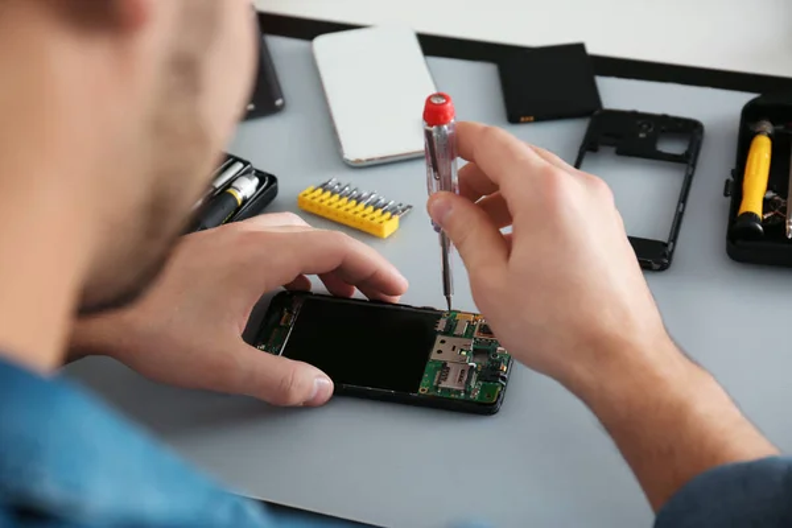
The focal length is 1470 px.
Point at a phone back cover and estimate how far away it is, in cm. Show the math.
Location: (375, 91)
Opposite edges: (362, 29), (390, 160)
Apparent size = sqrt((390 - 362)^2 + (160 - 29)^2) = 134 px
True size ≈ 9.1 cm
Depth = focal length * true size / apparent size = 1470 * 9.1 / 134 = 99.8 cm
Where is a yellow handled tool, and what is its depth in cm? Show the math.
Location: (754, 185)
Opposite edges: (745, 239), (766, 120)
Apparent size = sqrt((766 - 745)^2 + (239 - 120)^2) = 121 px
True size ≈ 7.2 cm
Depth = focal length * true size / apparent size = 1470 * 7.2 / 121 = 87.5 cm
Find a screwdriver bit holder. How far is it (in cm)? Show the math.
Location: (354, 207)
Opposite edges: (300, 194), (400, 218)
Apparent size = sqrt((400 - 300)^2 + (218 - 194)^2) = 103 px
True size ≈ 6.4 cm
Depth = focal length * true size / apparent size = 1470 * 6.4 / 103 = 91.3 cm
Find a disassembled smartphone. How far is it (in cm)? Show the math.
Location: (391, 350)
Opposite edges: (264, 321), (507, 376)
Apparent size = sqrt((507 - 264)^2 + (376 - 321)^2) = 249 px
True size ≈ 13.9 cm
Depth = focal length * true size / apparent size = 1470 * 13.9 / 249 = 82.1 cm
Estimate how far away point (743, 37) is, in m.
1.048
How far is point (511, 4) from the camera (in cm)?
110.8
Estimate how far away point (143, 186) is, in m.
0.606
